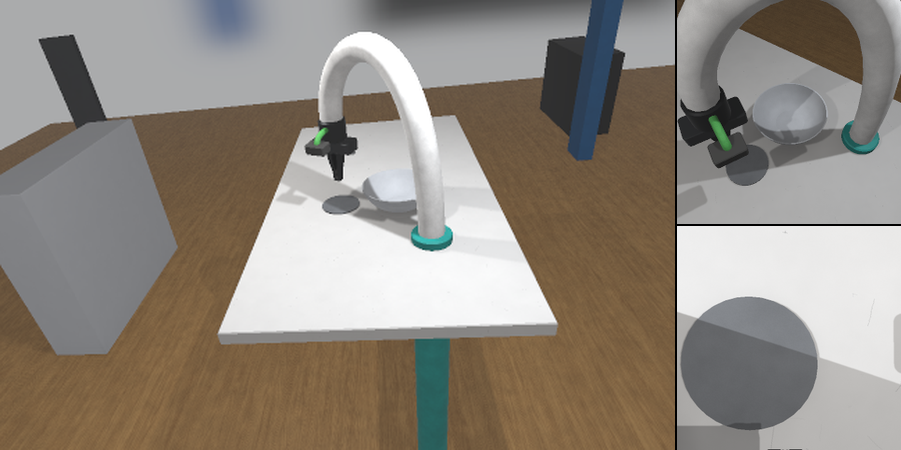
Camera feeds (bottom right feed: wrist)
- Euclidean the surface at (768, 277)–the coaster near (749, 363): 2.5 inches.
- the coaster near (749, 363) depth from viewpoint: 6.3 inches.
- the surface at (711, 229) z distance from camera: 5.9 inches.
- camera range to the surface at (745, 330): 6.1 inches.
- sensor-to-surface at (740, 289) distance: 6.1 inches.
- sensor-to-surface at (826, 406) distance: 6.7 inches.
